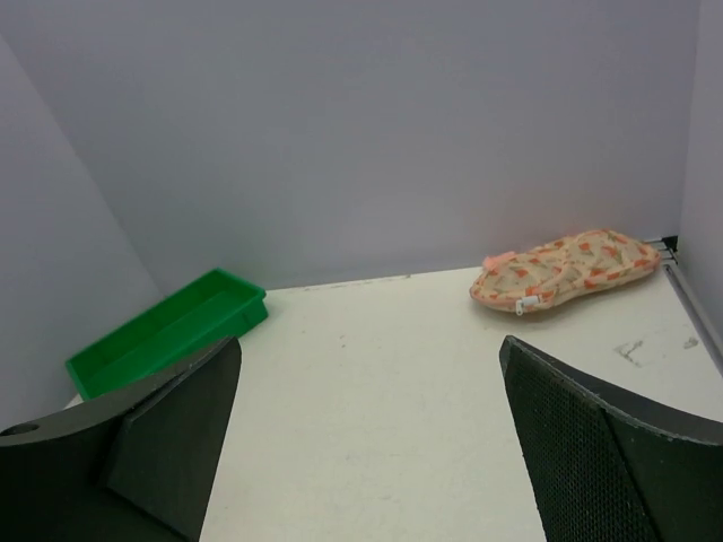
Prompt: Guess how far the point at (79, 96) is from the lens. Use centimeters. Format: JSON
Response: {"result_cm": 90.6}

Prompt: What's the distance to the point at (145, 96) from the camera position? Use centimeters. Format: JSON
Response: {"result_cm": 87.1}

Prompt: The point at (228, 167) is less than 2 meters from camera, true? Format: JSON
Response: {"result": true}

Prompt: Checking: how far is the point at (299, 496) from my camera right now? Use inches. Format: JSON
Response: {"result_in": 22.1}

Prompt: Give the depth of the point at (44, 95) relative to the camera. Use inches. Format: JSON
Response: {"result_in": 36.3}

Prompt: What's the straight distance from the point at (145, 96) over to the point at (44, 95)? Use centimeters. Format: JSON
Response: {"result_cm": 24.6}

